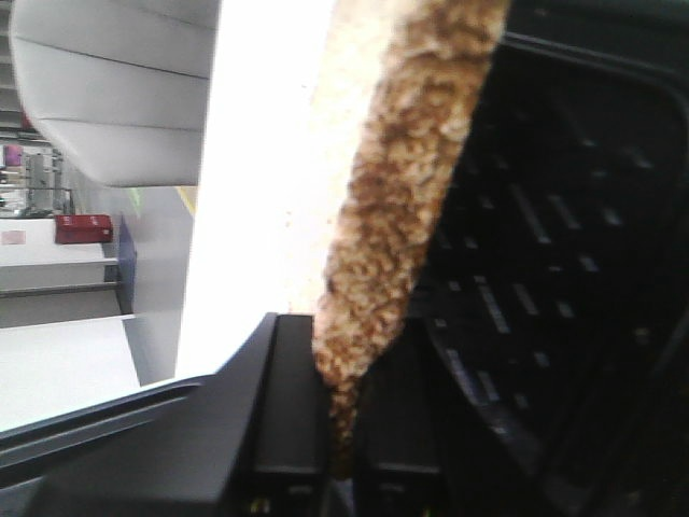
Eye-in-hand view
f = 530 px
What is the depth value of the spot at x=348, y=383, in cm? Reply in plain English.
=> The distance between the lens and the spot at x=348, y=383 is 9.1 cm.
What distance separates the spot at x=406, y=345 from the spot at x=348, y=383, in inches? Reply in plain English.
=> The segment joining the spot at x=406, y=345 and the spot at x=348, y=383 has a length of 0.6 in.
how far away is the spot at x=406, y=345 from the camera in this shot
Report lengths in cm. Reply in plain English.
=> The spot at x=406, y=345 appears at a camera distance of 10.0 cm.
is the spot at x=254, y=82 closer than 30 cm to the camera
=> nope
